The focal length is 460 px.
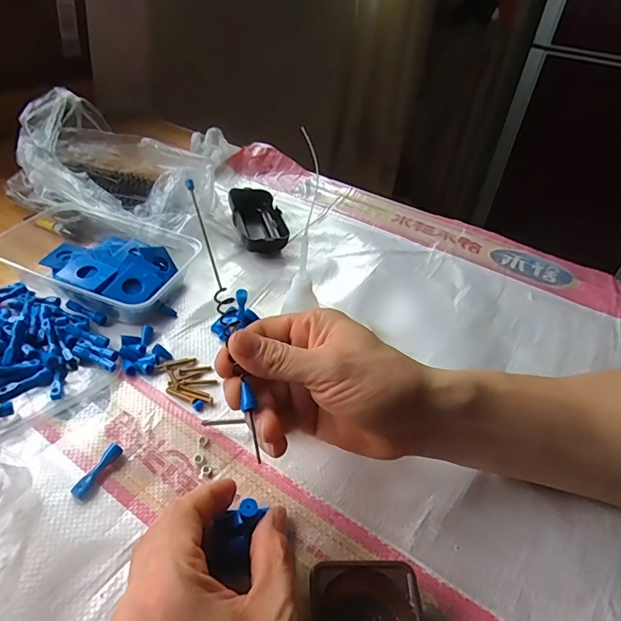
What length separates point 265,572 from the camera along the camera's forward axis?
212mm

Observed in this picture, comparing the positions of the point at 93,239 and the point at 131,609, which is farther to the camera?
the point at 93,239

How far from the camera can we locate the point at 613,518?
299 mm

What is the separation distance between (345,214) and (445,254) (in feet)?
0.447

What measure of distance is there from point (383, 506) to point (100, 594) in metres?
0.169

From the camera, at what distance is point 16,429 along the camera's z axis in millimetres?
314

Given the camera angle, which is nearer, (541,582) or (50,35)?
(541,582)

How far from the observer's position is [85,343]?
0.365 metres

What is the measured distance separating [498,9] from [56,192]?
1.732 metres

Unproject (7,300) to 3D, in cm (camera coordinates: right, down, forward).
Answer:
(-27.0, -0.9, 39.8)

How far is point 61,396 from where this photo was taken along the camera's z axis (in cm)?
33.0

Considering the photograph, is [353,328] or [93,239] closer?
[353,328]

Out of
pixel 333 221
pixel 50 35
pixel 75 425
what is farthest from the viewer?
pixel 50 35

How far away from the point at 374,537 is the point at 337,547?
23mm

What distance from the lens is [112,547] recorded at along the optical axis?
0.857 ft

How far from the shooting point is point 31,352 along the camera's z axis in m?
0.347

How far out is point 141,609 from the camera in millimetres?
177

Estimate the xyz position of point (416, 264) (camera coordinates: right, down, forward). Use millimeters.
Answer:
(116, -51, 509)

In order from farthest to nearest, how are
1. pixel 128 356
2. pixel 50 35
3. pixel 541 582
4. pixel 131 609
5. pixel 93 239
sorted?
pixel 50 35 → pixel 93 239 → pixel 128 356 → pixel 541 582 → pixel 131 609

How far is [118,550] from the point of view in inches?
10.27

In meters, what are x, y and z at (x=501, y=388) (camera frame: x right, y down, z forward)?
(0.112, 0.046, 0.273)

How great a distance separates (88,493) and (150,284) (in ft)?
0.590

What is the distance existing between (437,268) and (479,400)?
258mm
